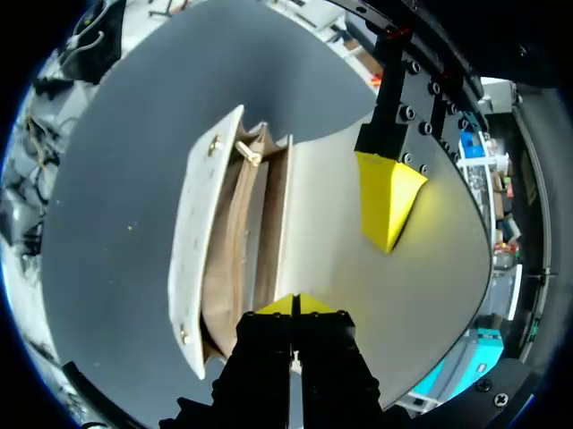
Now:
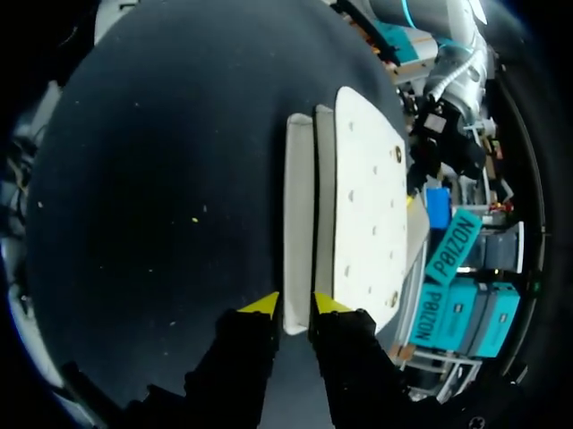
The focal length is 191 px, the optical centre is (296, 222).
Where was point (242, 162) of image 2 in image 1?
[161, 196]
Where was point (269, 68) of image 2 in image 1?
[200, 120]
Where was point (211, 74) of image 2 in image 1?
[153, 133]
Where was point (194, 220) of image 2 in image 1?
[129, 228]
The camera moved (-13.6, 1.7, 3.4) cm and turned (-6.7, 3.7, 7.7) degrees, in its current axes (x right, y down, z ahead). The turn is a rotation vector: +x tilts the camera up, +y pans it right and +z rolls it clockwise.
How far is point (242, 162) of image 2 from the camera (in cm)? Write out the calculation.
Same point in image 1: (161, 196)
Lens distortion: too large to triangulate
Depth by eye ≈ 13.6 cm
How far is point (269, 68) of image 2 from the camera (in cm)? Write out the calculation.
Same point in image 1: (200, 120)
Lens distortion: too large to triangulate
Depth by eye ≈ 14.8 cm
